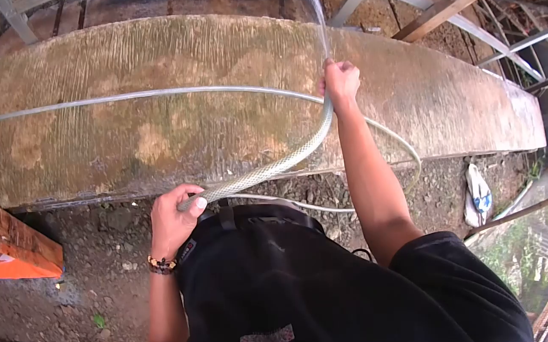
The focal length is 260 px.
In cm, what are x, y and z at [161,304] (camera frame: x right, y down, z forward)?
(-18.3, 21.5, 35.6)

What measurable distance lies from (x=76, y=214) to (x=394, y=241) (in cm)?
142.8

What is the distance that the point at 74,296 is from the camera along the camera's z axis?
3.324ft

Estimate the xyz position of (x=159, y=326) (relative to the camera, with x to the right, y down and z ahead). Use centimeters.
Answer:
(-18.6, 25.2, 34.0)

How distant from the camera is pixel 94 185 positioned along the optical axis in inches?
29.10

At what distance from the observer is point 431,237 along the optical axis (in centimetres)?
26.1

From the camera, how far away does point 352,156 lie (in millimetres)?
419

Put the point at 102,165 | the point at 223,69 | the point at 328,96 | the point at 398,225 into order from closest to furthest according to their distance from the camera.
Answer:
the point at 398,225, the point at 328,96, the point at 102,165, the point at 223,69

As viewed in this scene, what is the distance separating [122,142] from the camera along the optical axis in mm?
779

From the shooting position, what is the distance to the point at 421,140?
1145 millimetres

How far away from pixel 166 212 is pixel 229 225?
104 millimetres

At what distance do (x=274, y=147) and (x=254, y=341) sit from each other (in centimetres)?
77.8

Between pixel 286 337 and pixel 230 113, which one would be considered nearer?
pixel 286 337

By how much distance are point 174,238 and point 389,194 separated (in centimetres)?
34.0

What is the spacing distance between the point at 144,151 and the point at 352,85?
680 millimetres

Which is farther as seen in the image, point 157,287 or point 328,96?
point 328,96

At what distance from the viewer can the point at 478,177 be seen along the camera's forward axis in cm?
183.4

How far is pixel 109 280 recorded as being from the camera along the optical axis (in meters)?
1.103

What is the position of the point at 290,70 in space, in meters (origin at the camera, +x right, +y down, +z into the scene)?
(0.066, -0.401, 0.988)

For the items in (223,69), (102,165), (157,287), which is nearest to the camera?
(157,287)

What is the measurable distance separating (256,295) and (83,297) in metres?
1.401

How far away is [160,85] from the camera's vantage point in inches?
32.75

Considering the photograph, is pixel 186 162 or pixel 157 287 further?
pixel 186 162
